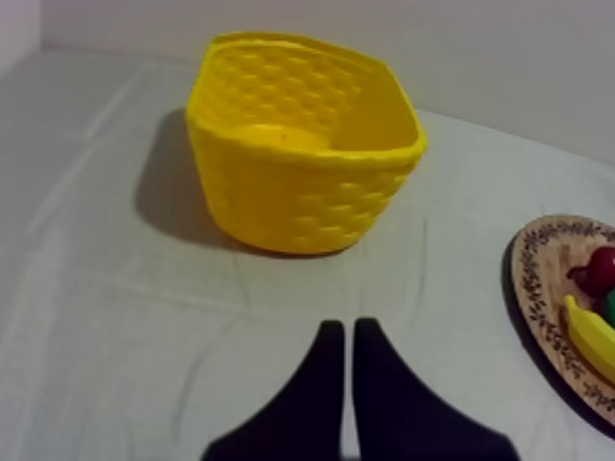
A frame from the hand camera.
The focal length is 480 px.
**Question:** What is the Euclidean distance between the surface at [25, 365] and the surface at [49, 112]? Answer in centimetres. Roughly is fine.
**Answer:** roughly 36 centimetres

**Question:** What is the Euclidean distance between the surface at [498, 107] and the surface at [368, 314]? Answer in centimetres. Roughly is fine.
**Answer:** roughly 48 centimetres

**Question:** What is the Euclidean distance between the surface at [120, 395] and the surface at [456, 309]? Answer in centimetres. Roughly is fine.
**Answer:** roughly 28 centimetres

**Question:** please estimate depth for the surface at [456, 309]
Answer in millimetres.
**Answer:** roughly 399 millimetres

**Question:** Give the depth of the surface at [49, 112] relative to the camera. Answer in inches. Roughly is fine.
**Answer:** roughly 20 inches

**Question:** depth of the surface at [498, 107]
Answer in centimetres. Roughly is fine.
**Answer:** roughly 69 centimetres

